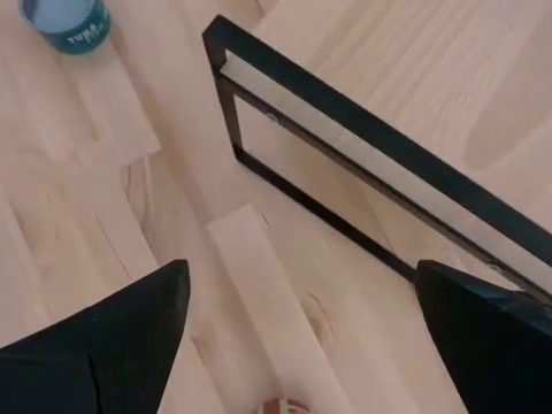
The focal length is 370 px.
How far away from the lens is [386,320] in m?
0.308

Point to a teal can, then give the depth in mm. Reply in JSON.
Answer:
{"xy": [66, 21], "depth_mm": 314}

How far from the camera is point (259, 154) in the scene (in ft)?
1.077

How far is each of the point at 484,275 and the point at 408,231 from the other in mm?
74

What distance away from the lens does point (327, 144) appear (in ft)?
0.582

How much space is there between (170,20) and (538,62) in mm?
298

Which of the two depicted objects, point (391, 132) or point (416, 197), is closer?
point (391, 132)

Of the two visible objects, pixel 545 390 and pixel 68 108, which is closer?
pixel 545 390

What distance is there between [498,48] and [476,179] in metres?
0.070

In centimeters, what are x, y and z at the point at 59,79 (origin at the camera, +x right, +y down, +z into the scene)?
(-19.7, -11.5, 33.5)

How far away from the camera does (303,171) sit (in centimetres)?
32.7

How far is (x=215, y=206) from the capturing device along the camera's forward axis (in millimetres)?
320

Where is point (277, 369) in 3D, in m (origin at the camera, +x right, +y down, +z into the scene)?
(0.001, 0.132, 0.301)

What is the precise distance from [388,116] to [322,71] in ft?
0.127

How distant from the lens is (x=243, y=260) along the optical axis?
0.314m

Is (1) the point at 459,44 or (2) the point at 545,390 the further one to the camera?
(1) the point at 459,44

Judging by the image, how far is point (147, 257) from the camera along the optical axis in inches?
12.30

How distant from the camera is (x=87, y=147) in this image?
0.326 m
